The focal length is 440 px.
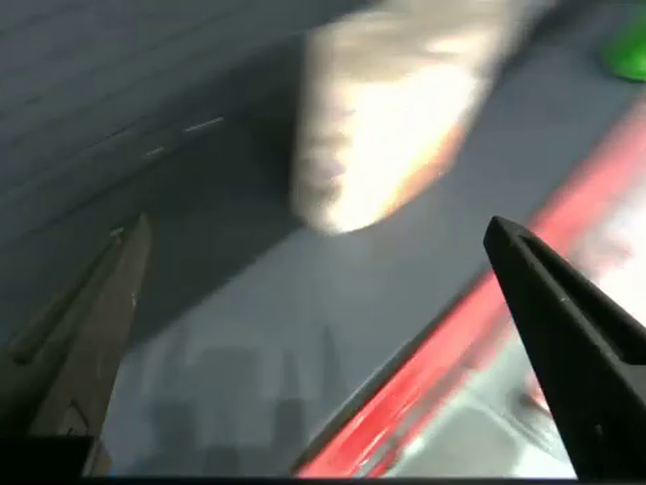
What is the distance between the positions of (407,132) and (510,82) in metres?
0.279

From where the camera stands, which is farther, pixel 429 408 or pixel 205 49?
pixel 205 49

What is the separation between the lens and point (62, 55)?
0.334m

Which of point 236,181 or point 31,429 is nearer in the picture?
point 31,429

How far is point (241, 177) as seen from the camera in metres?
0.436

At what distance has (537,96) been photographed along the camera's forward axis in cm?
51.7

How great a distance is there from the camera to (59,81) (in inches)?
13.47

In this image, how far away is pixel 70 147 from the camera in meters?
0.374

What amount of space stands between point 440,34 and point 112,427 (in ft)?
1.123

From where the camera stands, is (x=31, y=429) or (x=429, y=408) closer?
(x=31, y=429)

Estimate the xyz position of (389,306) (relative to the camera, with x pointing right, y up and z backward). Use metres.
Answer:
(0.052, -0.051, -0.357)

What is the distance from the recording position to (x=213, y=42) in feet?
1.398

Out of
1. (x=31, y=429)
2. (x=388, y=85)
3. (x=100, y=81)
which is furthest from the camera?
(x=100, y=81)

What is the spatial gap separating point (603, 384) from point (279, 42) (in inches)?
18.80

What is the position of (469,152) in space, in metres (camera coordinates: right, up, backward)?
(0.143, 0.088, -0.454)

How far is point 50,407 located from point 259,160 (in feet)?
1.301

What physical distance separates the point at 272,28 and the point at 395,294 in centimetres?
30.9

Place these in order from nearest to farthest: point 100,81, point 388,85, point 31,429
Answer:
point 31,429 < point 388,85 < point 100,81

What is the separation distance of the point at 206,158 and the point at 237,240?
109 mm

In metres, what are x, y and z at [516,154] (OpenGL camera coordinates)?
(0.188, 0.087, -0.455)

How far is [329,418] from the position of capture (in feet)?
1.012

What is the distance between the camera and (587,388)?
0.088 meters

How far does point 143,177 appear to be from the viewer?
0.432 meters
